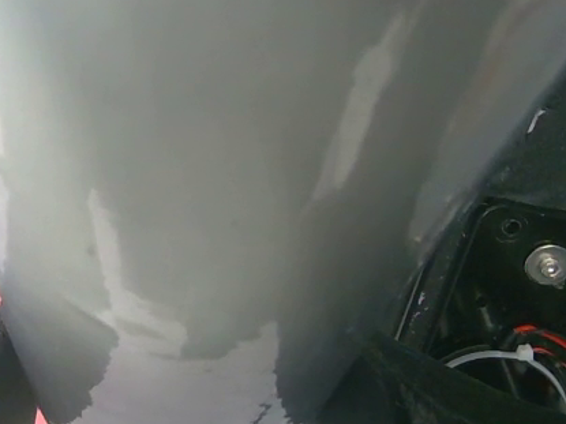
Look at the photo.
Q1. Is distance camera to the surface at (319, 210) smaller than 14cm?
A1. Yes

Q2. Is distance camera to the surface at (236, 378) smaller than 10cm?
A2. Yes

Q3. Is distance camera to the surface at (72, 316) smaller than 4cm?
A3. No

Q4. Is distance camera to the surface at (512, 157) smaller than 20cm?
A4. No

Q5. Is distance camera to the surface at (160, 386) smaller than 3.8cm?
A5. No

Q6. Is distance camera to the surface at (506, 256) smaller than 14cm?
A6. No

